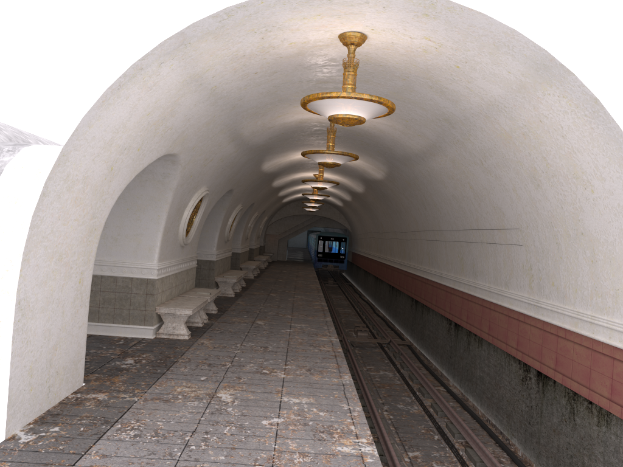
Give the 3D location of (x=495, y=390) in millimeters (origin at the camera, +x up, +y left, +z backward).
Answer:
(-2578, -3028, -8877)

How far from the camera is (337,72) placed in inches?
275

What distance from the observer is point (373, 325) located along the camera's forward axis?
18078mm

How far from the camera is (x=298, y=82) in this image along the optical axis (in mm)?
7336

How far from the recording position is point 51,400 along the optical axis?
5.30 m

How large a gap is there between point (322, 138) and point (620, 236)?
7502mm

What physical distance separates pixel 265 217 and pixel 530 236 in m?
21.5

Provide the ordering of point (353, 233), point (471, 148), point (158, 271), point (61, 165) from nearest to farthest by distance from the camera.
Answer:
point (61, 165)
point (471, 148)
point (158, 271)
point (353, 233)

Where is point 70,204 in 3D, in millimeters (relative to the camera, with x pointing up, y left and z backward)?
(274, 2285, -5111)

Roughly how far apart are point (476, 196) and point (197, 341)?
17.0 feet

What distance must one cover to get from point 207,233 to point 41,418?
9960 mm

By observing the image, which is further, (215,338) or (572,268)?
(215,338)

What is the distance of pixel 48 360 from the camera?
17.0 feet

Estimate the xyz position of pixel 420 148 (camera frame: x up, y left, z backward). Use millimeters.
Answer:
(1512, -1945, -9611)

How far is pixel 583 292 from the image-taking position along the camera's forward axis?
20.1 feet

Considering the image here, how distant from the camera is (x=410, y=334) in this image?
15.7 metres

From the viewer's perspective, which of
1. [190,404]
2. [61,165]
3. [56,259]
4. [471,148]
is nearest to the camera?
[61,165]

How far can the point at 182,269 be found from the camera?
10.7m

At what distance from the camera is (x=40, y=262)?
482 cm

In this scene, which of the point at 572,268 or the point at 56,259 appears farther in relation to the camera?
the point at 572,268

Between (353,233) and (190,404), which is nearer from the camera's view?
(190,404)

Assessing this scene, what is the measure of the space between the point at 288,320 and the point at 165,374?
197 inches

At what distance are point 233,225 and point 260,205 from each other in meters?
4.79
